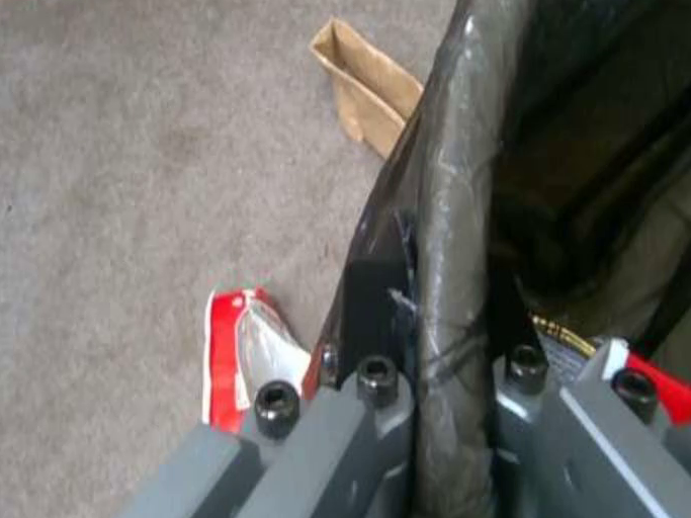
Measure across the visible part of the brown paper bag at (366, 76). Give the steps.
True size ≈ 7.9 cm
Opposite edges: (338, 113), (384, 54)
Apparent size = √((384 − 338)² + (113 − 54)²) = 75 px
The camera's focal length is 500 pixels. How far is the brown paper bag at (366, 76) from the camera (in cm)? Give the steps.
Distance from the camera = focal length × true size / apparent size = 500 × 7.9 / 75 = 52.7 cm
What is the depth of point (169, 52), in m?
0.67
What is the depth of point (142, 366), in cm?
51.3
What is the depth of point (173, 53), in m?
0.67
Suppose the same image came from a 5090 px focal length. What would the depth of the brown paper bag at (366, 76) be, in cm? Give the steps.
Distance from the camera = focal length × true size / apparent size = 5090 × 7.9 / 75 = 536.1 cm
